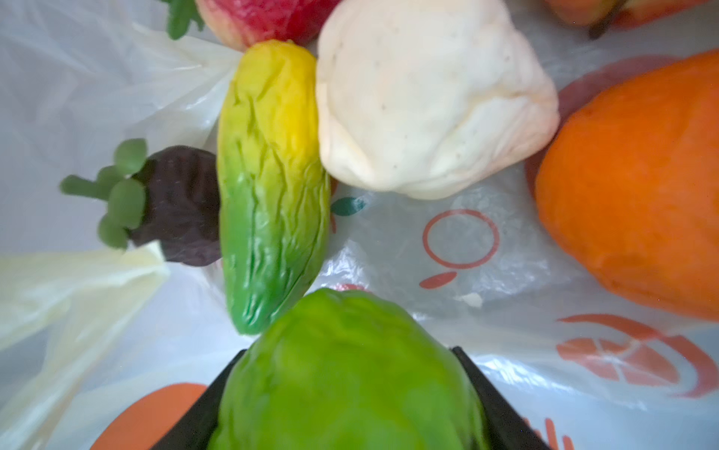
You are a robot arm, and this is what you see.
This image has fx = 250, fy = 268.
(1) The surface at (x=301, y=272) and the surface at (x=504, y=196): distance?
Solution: Just about 3.8 inches.
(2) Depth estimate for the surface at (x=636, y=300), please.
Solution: I'd estimate 3.1 inches.
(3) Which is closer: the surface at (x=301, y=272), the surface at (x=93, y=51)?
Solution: The surface at (x=301, y=272) is closer to the camera.
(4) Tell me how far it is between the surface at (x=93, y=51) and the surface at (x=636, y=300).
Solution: 13.2 inches or so.
